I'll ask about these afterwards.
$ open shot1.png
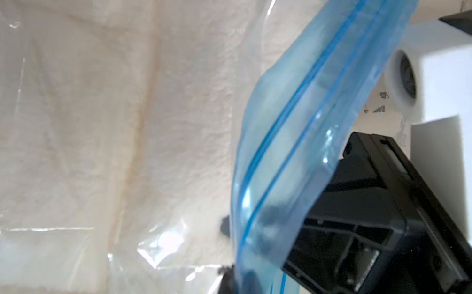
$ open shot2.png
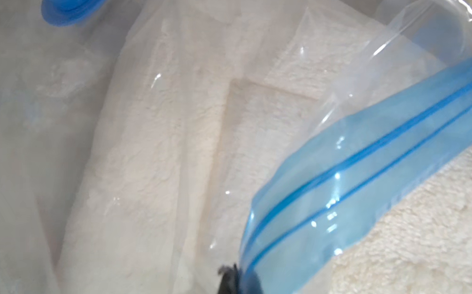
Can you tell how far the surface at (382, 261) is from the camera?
approximately 5.3 inches

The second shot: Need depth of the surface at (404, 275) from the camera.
approximately 5.2 inches

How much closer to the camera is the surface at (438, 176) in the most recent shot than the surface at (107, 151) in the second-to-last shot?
3.4 inches

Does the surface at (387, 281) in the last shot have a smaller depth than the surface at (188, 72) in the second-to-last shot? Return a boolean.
true

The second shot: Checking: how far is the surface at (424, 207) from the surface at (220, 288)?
approximately 3.6 inches

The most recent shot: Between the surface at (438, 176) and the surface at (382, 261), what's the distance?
approximately 1.6 inches

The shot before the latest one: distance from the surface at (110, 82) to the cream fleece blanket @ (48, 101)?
approximately 1.5 inches

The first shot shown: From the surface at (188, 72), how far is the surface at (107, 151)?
approximately 3.1 inches

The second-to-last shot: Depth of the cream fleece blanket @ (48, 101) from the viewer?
approximately 7.7 inches

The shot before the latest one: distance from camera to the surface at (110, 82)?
approximately 8.3 inches

